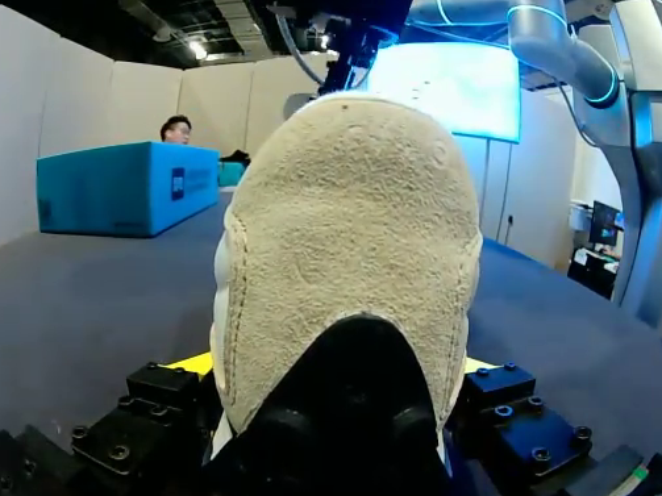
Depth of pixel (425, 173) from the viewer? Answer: approximately 0.06 m
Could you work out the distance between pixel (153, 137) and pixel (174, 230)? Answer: approximately 2.50 m
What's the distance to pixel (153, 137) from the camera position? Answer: approximately 2.14 m
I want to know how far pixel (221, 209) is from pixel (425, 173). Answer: approximately 0.61 m
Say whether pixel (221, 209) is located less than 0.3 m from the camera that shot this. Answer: no
